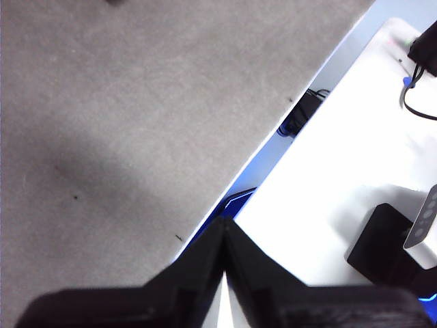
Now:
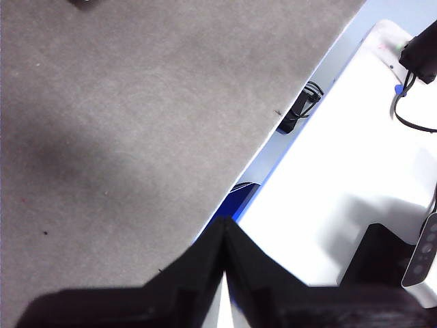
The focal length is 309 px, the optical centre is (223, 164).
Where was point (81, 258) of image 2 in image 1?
[106, 221]
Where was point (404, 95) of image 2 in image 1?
[413, 86]
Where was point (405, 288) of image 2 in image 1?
[407, 249]
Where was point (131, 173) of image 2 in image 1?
[152, 148]
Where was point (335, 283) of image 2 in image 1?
[343, 260]
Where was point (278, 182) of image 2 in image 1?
[289, 162]
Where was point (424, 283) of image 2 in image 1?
[424, 243]
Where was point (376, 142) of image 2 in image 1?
[384, 129]
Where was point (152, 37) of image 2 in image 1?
[174, 30]
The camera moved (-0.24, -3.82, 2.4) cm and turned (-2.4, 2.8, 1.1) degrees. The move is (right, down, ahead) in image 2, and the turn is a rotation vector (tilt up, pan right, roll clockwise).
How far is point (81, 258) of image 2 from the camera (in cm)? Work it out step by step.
Same point in image 1: (106, 221)
Lens distortion: small
Corrected for the turn = (106, 221) rotated by (2.4, -2.8, -1.1) degrees = (90, 211)
Parallax in y = 211 − 258 = -47 px
Pixels from centre = 211 − 164 = 47 px
Depth = (focal length × move down − pixels from centre × move ahead) ÷ parallax = (309 × (-3.82) − 47 × 2.4) ÷ (-47) = (-1180.38 − 112.8) ÷ (-47) = -1293.18 ÷ (-47) = 27.5 cm
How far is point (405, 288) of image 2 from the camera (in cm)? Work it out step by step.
Same point in image 1: (407, 249)
Lens distortion: small
Corrected for the turn = (407, 249) rotated by (2.4, -2.8, -1.1) degrees = (387, 230)
Parallax in y = 230 − 288 = -58 px
Pixels from centre = 230 − 164 = 66 px
Depth = (focal length × move down − pixels from centre × move ahead) ÷ parallax = (309 × (-3.82) − 66 × 2.4) ÷ (-58) = (-1180.38 − 158.4) ÷ (-58) = -1338.78 ÷ (-58) = 23.1 cm
